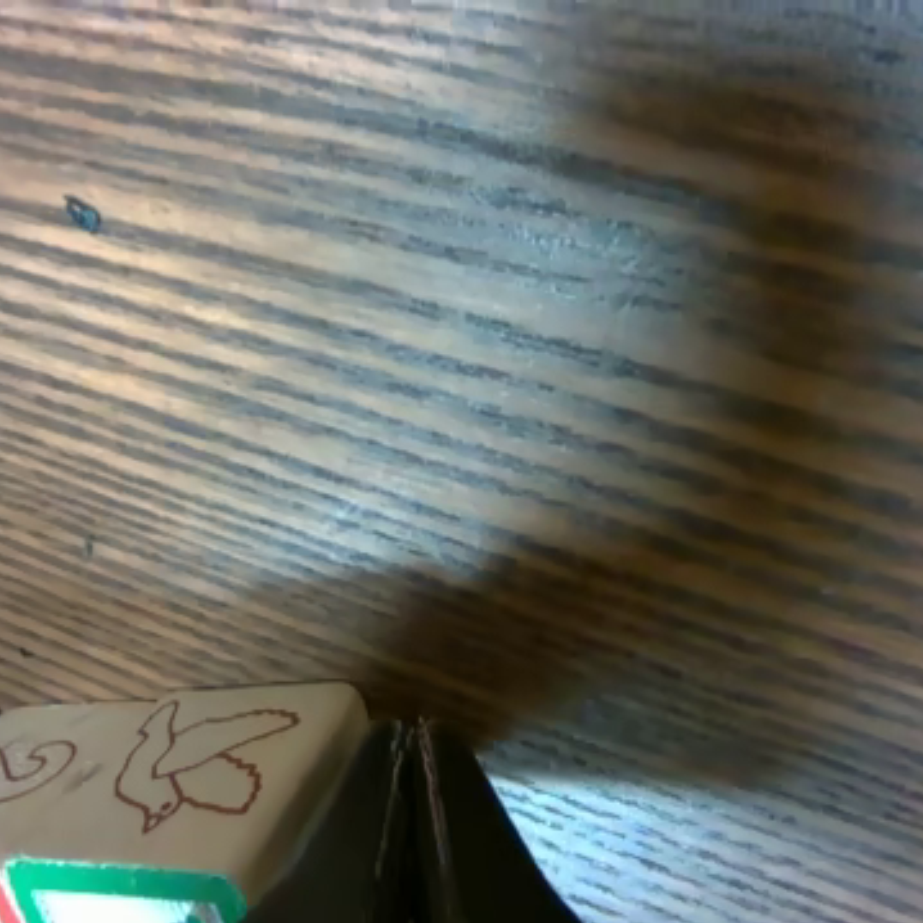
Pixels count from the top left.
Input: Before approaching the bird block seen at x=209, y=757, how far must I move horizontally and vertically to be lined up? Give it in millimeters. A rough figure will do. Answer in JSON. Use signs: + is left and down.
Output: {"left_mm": 22, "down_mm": -1}
